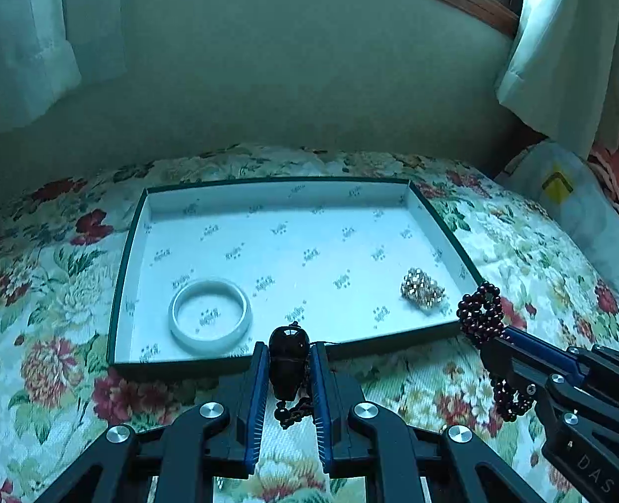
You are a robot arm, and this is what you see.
Which of point <55, 436> or point <45, 382> is the shorter distance from the camera?
Answer: point <55, 436>
Which of the two, point <260, 377> or point <144, 304>, is further from the camera?
Answer: point <144, 304>
Not the pixel distance, the real one: how far is point <144, 304> from point <45, 382> (cm)? A rough figure will do. Leave out the unit.
Answer: 12
What's the range from the camera to point <387, 369> (cm)? A rough figure will do. Leave out the unit.
Answer: 23
What is the depth value of point <489, 344> (cm)? A rough figure will do. Leave out the unit.
Answer: 13
Work out how far point <489, 344> is from point <128, 306>. I need it in cm. A rough figure will do. Leave out the unit.
Answer: 26
